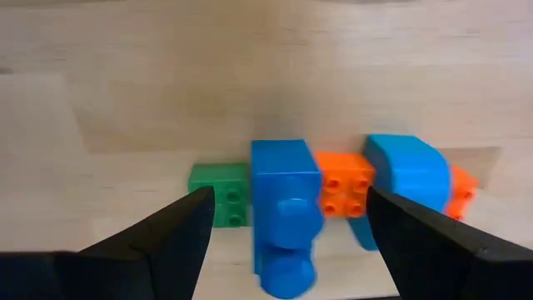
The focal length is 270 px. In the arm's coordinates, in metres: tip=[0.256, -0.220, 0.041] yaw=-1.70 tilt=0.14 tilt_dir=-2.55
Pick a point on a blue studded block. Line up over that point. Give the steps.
Blue studded block: at (284, 218)
Going straight down, the gripper lands at: (292, 197)
Offset right in the picture ≈ -0.004 m
Offset up in the picture ≈ -0.007 m
Picture right, in the arm's axes = (cos(yaw), sin(yaw)) = (cos(-1.70), sin(-1.70)) = (-0.129, -0.992)
Picture up, in the arm's axes = (-sin(yaw), cos(yaw)) = (0.992, -0.129)
Move = offset right · picture right + offset up · picture up = -0.004 · (-0.129, -0.992) + (-0.007) · (0.992, -0.129) = (-0.006, 0.005) m
Goal = tip + move = (0.256, -0.220) + (-0.006, 0.005) = (0.250, -0.215) m
Length of the move = √((-0.006)² + 0.005²) = 0.008 m
Lined up to begin with (within 0.02 m)? 0.008 < 0.02, so yes
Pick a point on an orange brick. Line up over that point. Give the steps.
Orange brick: at (341, 183)
Going straight down, the gripper lands at: (292, 197)
Offset right in the picture ≈ 0.030 m
Offset up in the picture ≈ -0.010 m, after correcting for the viewing angle (in raw pixels, the point is above the landing spot)
Picture right, in the arm's axes = (cos(yaw), sin(yaw)) = (cos(-1.70), sin(-1.70)) = (-0.129, -0.992)
Picture up, in the arm's axes = (-sin(yaw), cos(yaw)) = (0.992, -0.129)
Move = offset right · picture right + offset up · picture up = 0.030 · (-0.129, -0.992) + (-0.010) · (0.992, -0.129) = (-0.014, -0.028) m
Goal = tip + move = (0.256, -0.220) + (-0.014, -0.028) = (0.242, -0.248) m
Length of the move = √((-0.014)² + (-0.028)²) = 0.031 m
Lined up to begin with (within 0.02 m)? 0.031 ≥ 0.02, so no
